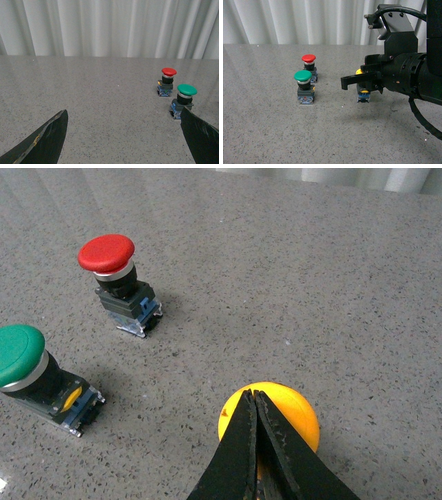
[request] Which is nearer in depth, the surface at (276,260) or the yellow cap located at (293,415)?
(1) the yellow cap located at (293,415)
(2) the surface at (276,260)
[reply] 1
[request] I'd like the distance from the camera to the surface at (325,313).
(1) 42.4 cm
(2) 23.6 cm
[reply] 2
[request] Give me the range from the camera to the surface at (21,396).
(1) 21.8 cm
(2) 14.7 cm
[reply] 2
[request] Camera distance of the surface at (326,436)?
(1) 8.5 cm
(2) 17.3 cm
[reply] 2
